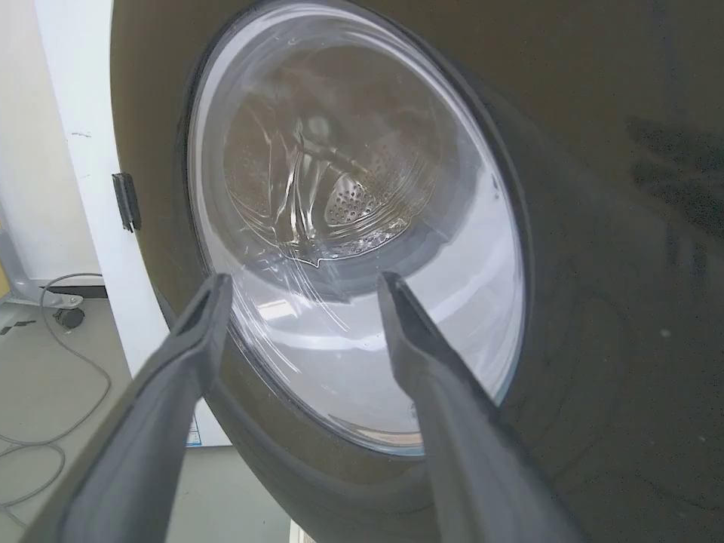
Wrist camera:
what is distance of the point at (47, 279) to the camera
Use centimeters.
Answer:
Approximately 93.9 centimeters.
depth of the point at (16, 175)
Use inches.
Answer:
I'd say 31.2 inches.
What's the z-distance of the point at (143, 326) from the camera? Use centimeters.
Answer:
It's about 47.3 centimeters away.
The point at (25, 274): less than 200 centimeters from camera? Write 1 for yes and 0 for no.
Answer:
1
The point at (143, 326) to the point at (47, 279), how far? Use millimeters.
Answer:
I get 762 millimeters.
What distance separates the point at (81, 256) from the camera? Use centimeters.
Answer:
93.0 centimeters, roughly.
